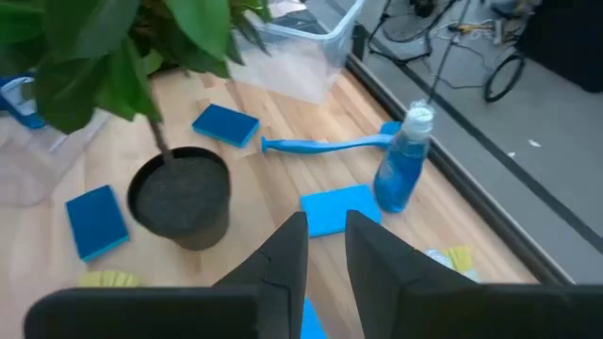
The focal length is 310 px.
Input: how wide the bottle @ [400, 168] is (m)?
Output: 0.046 m
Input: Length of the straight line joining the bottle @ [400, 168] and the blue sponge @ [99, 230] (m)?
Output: 0.413 m
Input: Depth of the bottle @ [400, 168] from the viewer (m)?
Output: 0.376 m
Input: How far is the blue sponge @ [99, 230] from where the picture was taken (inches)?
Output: 16.5 in
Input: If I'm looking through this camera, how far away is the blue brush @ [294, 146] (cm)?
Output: 49.7 cm
